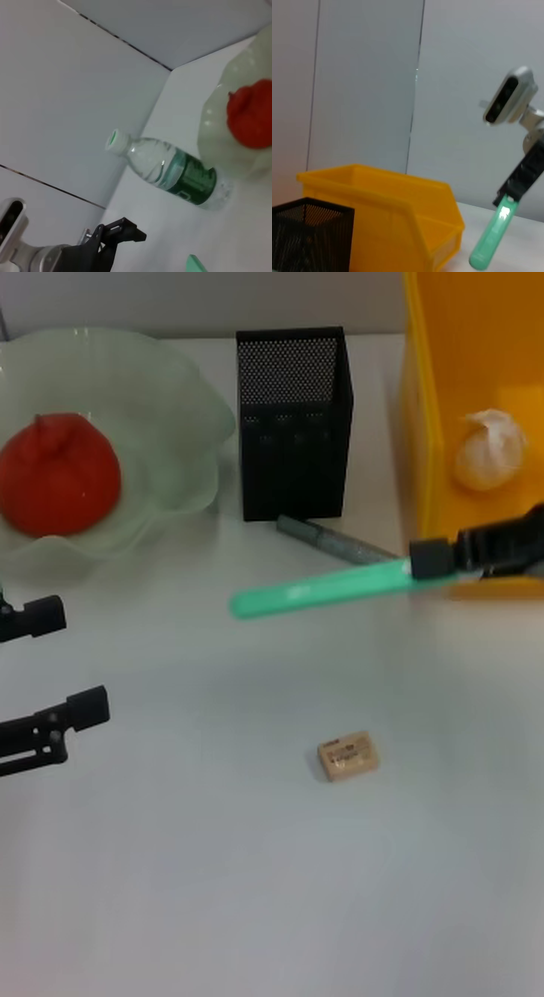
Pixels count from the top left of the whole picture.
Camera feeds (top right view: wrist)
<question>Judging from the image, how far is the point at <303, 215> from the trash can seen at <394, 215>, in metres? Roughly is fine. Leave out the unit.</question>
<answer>0.11</answer>
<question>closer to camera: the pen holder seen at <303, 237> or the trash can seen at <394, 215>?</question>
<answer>pen holder</answer>
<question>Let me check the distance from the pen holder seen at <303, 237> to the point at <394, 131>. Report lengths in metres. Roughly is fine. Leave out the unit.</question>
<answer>0.56</answer>
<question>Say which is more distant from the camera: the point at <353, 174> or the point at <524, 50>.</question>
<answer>point at <524, 50></answer>
